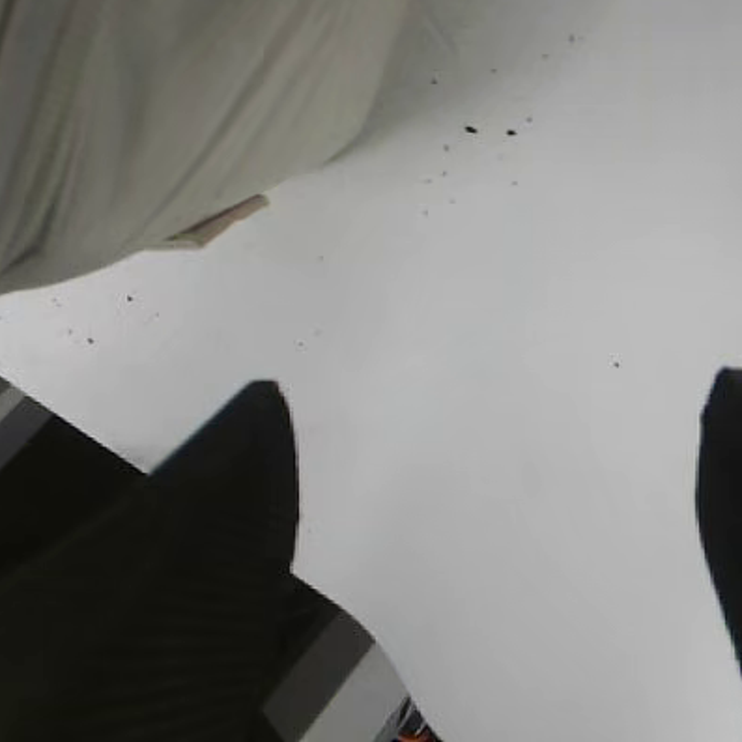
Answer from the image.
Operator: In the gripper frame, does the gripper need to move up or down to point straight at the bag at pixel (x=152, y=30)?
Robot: up
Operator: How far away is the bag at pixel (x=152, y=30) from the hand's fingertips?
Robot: ~8.7 centimeters
